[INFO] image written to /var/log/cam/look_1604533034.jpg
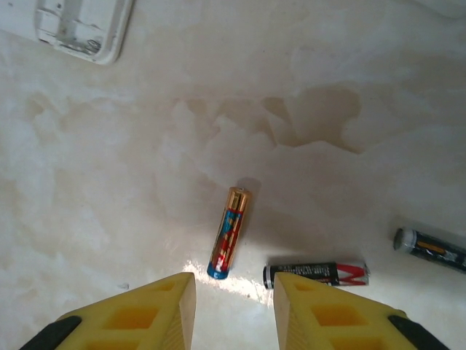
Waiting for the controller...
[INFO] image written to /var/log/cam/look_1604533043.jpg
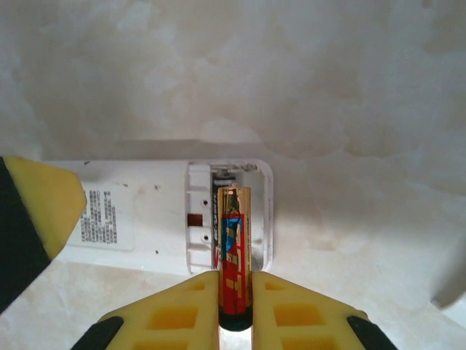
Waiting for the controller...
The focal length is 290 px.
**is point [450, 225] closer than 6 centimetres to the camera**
No

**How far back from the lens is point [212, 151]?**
14 centimetres

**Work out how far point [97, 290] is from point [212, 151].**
10 centimetres

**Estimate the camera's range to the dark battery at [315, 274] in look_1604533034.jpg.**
12 centimetres

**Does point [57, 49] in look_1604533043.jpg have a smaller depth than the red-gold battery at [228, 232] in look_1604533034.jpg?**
No

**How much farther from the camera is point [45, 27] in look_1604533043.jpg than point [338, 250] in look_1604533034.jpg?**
4 centimetres

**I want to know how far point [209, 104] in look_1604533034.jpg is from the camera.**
13 centimetres

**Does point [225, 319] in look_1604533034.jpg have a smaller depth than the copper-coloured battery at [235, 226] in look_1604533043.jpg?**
No

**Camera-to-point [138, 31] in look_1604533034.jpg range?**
14 centimetres

